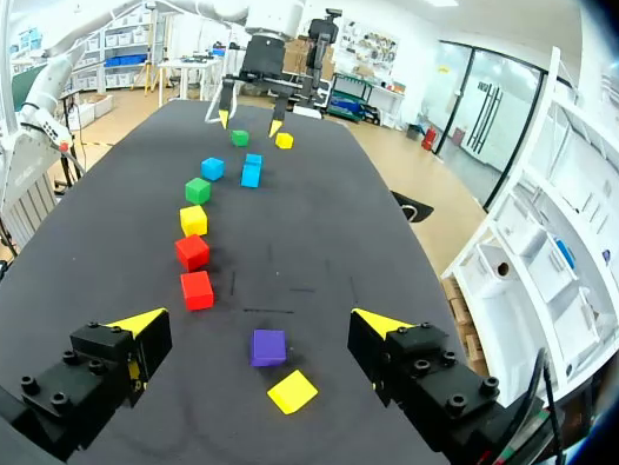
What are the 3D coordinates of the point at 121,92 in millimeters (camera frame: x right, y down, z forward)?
(-3270, -2576, 2995)

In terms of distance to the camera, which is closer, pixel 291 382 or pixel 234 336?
pixel 291 382

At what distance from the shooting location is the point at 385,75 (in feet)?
13.475

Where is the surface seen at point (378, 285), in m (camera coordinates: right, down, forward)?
(0.103, 0.077, 0.353)

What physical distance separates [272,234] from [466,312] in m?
1.623

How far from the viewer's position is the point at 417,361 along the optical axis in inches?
2.51

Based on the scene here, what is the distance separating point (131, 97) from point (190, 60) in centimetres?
199.5

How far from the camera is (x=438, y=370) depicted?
6.0 centimetres

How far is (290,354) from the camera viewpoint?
0.242 metres

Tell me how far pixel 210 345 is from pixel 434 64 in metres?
5.927

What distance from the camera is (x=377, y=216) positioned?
48.8 cm

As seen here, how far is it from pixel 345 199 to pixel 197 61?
250.1cm

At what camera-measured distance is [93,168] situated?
350 mm

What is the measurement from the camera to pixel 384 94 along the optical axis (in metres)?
4.345

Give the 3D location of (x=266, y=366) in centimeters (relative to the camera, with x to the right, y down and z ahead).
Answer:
(-3.9, 13.7, 22.5)

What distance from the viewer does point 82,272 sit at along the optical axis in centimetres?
21.2

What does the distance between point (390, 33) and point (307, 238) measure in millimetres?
5173

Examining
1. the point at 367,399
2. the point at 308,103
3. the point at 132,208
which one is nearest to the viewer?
the point at 367,399

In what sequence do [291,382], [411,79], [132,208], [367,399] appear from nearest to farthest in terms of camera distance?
[291,382] < [367,399] < [132,208] < [411,79]

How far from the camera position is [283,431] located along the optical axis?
0.586 feet

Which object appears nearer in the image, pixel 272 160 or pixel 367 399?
pixel 367 399

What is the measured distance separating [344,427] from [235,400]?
0.114 metres
